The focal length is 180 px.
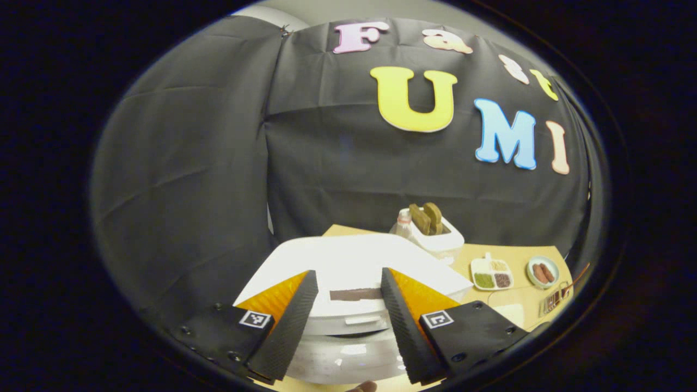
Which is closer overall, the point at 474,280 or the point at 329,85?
the point at 474,280

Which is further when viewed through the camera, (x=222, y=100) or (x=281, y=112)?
(x=281, y=112)

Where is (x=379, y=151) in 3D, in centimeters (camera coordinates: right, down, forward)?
(9.8, -18.0, 53.7)

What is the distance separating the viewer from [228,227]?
0.47m

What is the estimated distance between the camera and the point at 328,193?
64.5cm

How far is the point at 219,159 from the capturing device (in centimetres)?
40.8

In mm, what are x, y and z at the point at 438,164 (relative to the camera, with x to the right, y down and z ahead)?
(288, -130, 504)

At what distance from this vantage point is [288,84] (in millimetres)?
498

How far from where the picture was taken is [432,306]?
3.13 inches

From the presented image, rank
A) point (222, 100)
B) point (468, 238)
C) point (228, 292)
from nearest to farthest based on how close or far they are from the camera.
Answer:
point (222, 100), point (228, 292), point (468, 238)

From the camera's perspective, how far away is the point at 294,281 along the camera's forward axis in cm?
12.2

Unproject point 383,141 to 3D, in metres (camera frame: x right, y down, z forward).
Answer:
(0.109, -0.211, 0.520)

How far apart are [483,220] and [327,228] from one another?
2.117ft

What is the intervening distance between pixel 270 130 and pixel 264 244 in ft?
1.71

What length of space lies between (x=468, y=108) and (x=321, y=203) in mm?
678

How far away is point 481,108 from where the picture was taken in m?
0.38

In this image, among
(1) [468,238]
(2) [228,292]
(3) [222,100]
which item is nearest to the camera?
(3) [222,100]

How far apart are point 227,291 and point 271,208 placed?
0.47m

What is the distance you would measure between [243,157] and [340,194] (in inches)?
15.02

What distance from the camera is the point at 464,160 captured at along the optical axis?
471 millimetres

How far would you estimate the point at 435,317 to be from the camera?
0.06 m

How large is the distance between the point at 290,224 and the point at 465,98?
915 mm
